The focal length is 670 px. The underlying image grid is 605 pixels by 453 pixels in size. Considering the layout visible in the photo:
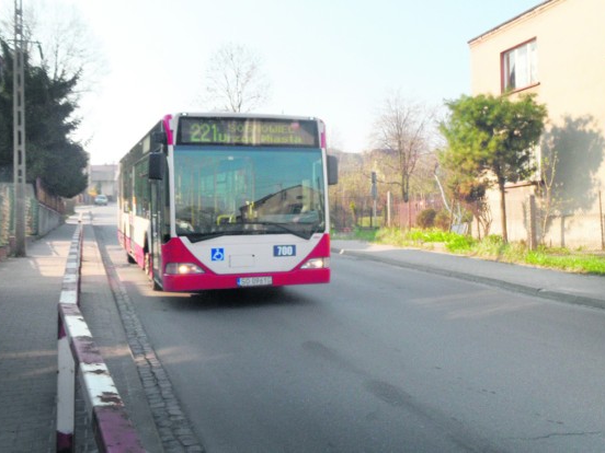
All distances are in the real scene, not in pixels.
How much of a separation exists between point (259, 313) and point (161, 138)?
298cm

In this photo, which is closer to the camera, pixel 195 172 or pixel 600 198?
pixel 195 172

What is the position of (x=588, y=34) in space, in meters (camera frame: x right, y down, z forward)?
(8.04, -5.42, 18.56)

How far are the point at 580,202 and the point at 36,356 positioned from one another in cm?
1612

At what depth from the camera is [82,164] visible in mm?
39502

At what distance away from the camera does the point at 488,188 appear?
807 inches

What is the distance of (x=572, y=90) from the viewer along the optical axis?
19163 millimetres

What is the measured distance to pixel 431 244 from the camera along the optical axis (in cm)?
2127

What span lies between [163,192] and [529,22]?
15610 millimetres

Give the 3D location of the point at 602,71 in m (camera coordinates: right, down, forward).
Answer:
(8.23, -4.26, 18.07)

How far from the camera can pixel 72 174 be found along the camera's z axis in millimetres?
37971

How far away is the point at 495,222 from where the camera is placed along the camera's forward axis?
22527 millimetres

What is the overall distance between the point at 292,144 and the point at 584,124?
11.7 meters

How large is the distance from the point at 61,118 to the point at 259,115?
29311 mm

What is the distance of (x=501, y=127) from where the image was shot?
1871cm

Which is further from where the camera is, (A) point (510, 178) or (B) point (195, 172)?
(A) point (510, 178)

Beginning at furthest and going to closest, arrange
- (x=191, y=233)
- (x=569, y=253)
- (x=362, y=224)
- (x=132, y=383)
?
(x=362, y=224) → (x=569, y=253) → (x=191, y=233) → (x=132, y=383)

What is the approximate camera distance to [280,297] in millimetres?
11562

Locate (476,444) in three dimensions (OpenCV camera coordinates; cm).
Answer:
(115, 144, 437)

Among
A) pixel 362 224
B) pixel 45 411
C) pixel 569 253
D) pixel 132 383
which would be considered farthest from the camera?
pixel 362 224

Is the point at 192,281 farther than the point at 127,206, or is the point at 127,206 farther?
the point at 127,206

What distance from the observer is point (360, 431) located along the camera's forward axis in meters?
4.69

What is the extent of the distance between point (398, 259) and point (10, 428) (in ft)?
46.8
